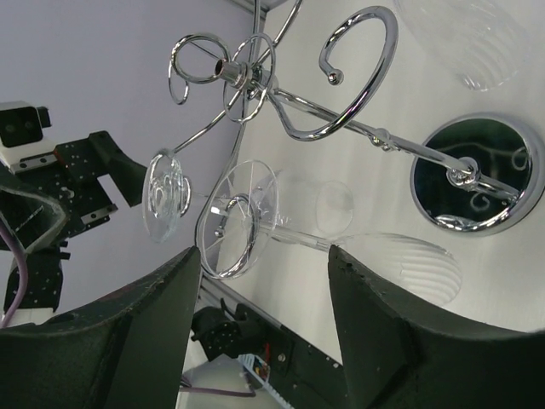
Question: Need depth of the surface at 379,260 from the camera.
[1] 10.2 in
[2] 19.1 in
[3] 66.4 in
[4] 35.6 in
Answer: 2

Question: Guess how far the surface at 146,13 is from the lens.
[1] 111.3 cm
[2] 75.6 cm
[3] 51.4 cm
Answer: 2

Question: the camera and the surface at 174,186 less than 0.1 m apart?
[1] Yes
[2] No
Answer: 2

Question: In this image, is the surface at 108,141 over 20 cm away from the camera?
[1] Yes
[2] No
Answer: 1

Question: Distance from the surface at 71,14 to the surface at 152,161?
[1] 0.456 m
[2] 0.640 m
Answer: 2

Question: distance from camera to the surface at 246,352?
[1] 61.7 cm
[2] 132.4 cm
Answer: 1

